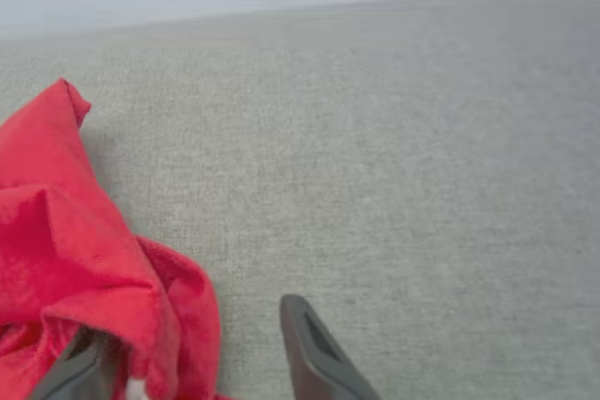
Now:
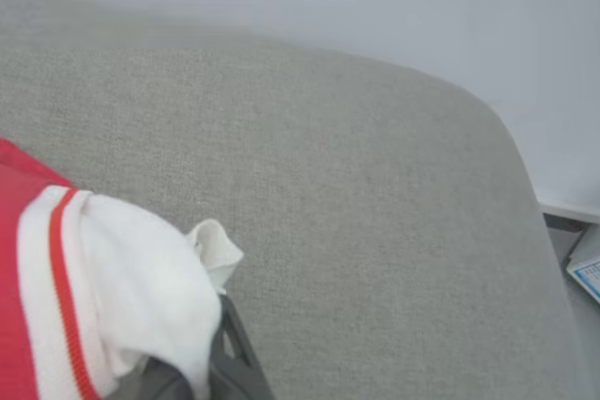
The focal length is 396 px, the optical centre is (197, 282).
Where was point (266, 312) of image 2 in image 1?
[448, 250]
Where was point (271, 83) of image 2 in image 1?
[361, 30]
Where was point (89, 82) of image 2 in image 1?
[166, 70]
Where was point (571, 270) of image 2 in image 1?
out of view
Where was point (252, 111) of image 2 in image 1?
[349, 55]
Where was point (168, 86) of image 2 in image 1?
[249, 55]
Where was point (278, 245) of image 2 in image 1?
[434, 173]
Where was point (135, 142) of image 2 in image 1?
[228, 108]
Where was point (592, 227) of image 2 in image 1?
out of view
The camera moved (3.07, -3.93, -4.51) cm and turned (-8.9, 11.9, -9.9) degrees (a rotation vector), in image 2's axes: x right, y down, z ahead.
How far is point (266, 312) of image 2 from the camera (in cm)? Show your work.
Match in image 1: (448, 250)
Lens distortion: small
With the camera's turn undone = (448, 250) rotated by (8.9, -11.9, 9.9) degrees = (354, 227)
Shift in x = 354 - 266 = 88 px
Pixels from centre = 354 - 197 = 157 px
Depth = (focal length * move right - pixels from centre * move ahead) / shift = (396 * 3.07 - 157 * (-4.51)) / 88 = (1215.72 - (-708.07)) / 88 = 1923.79 / 88 = 21.9 cm
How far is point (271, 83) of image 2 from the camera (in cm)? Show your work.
Match in image 1: (361, 30)
Lens distortion: small
With the camera's turn undone = (361, 30) rotated by (8.9, -11.9, 9.9) degrees = (330, -14)
Shift in y = -14 - 83 = -97 px
Pixels from centre = -14 - 282 = -296 px
Depth = (focal length * move down - pixels from centre * move ahead) / shift = (396 * (-3.93) - (-296) * (-4.51)) / (-97) = (-1556.28 - 1334.96) / (-97) = -2891.24 / (-97) = 29.8 cm
